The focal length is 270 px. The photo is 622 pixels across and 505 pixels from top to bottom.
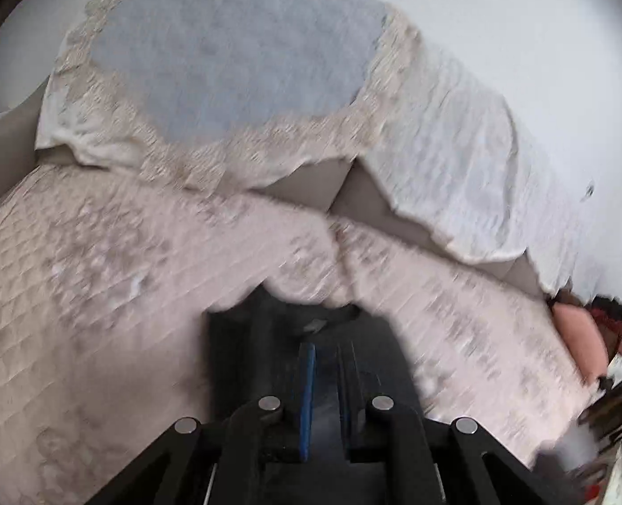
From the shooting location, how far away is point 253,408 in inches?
2.61

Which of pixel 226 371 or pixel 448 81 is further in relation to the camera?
pixel 448 81

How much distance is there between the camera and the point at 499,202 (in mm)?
644

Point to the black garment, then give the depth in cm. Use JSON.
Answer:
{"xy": [249, 351], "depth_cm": 24.4}

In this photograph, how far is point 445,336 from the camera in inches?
17.44

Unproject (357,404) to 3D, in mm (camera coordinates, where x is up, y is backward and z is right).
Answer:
(-43, -69, 13)

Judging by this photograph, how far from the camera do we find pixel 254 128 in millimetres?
439

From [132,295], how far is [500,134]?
86.2 centimetres

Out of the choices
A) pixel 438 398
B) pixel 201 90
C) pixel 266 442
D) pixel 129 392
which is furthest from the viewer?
pixel 201 90

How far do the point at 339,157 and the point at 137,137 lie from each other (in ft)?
1.279

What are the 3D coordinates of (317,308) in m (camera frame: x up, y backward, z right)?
(-0.071, -0.340, 0.008)

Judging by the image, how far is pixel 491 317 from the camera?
23.03 inches

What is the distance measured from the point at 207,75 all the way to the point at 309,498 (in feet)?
1.831

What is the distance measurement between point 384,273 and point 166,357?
0.420 m

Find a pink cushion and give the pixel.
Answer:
[582,342]

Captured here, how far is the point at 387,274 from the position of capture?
1.745ft

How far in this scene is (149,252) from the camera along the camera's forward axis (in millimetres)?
311

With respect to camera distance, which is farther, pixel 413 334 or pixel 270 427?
pixel 413 334

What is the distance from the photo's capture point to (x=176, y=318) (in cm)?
26.2
